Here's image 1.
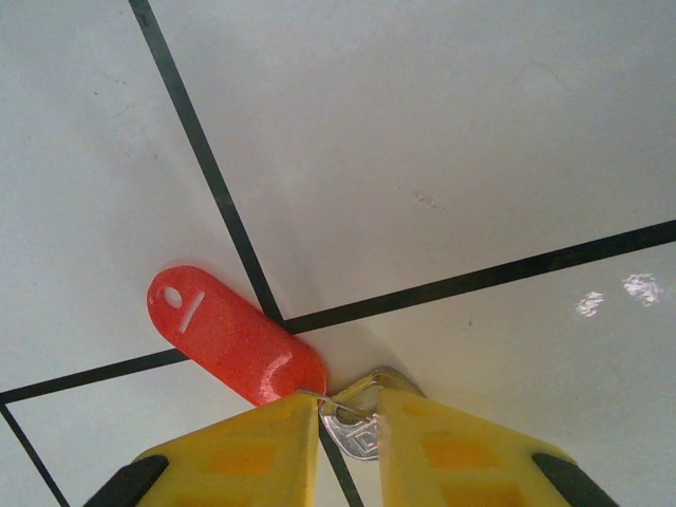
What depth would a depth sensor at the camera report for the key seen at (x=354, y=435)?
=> ~9.9 centimeters.
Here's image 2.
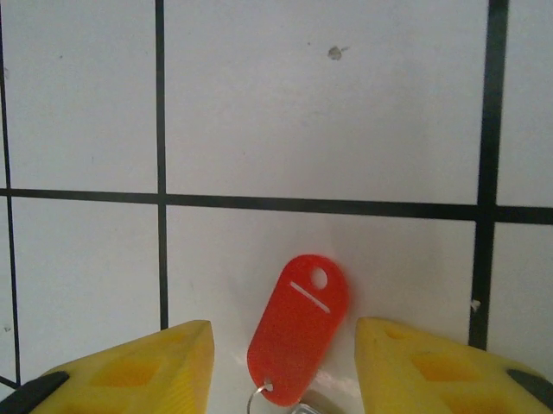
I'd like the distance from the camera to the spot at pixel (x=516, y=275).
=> ~7.7 centimeters.
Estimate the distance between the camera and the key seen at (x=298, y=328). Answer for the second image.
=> ~9.9 centimeters.
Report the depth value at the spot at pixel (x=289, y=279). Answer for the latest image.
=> ~10.0 centimeters.
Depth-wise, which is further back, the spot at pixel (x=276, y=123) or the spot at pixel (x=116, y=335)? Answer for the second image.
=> The spot at pixel (x=116, y=335).
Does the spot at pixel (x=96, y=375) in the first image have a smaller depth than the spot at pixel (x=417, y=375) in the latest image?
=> No.
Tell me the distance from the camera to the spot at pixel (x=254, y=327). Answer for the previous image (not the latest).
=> ~9.5 centimeters.
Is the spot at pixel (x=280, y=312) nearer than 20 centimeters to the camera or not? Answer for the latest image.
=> Yes.
